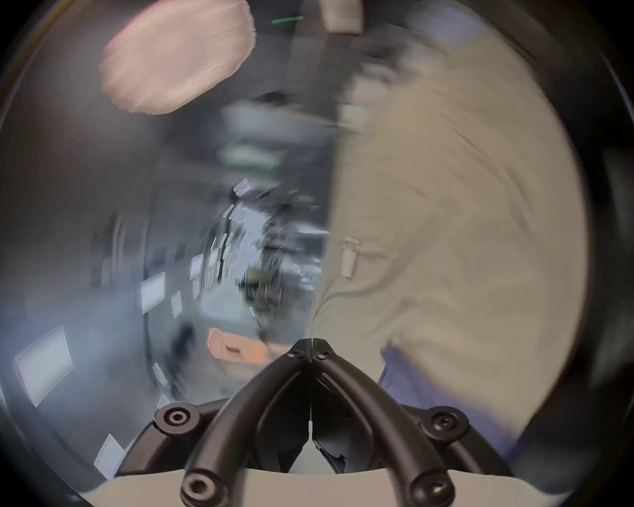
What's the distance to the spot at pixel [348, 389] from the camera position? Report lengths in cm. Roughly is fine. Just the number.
6
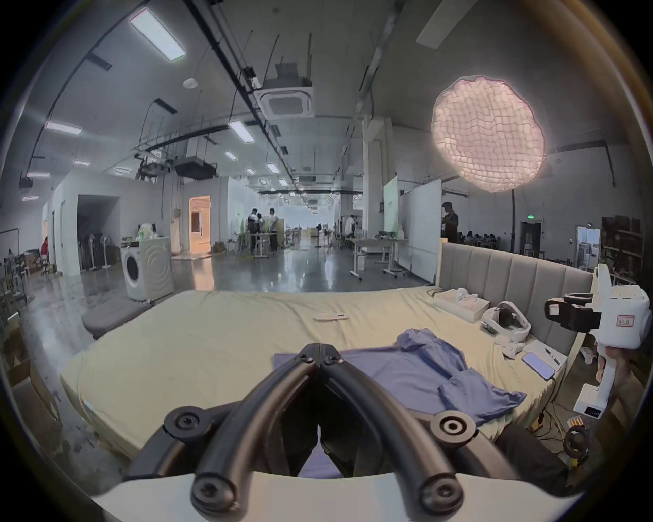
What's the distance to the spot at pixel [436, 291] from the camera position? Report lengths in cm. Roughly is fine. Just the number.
127
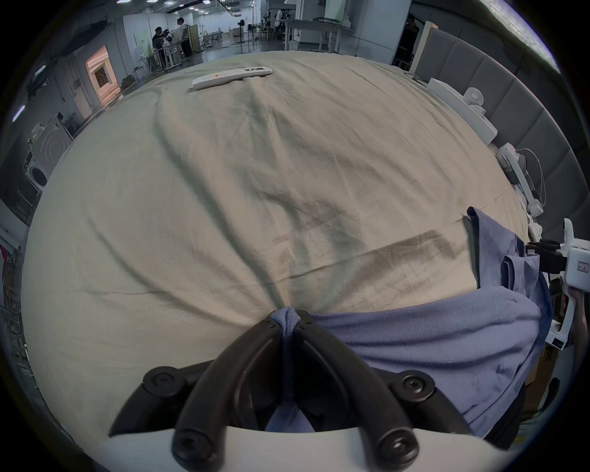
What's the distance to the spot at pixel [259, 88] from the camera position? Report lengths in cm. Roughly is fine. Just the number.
21
